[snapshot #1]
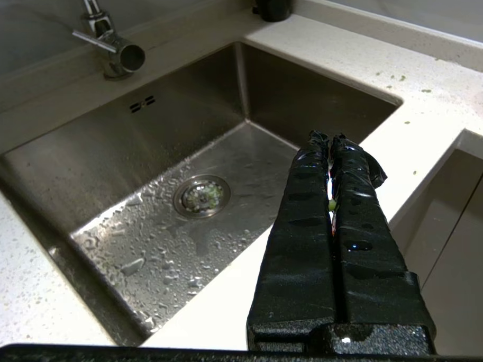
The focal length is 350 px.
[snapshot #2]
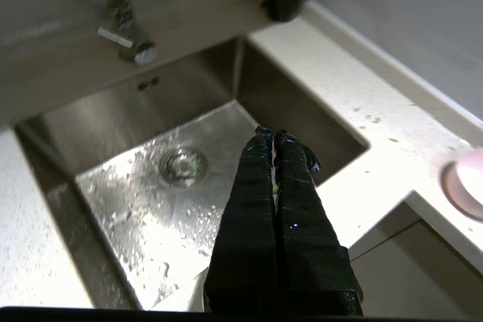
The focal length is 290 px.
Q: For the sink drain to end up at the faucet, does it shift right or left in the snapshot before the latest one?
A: left
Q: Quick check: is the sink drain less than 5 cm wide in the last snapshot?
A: no
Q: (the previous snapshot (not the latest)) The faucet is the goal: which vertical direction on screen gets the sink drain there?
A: up
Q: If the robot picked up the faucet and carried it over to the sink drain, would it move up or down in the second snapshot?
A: down
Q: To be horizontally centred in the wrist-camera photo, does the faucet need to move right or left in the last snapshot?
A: right
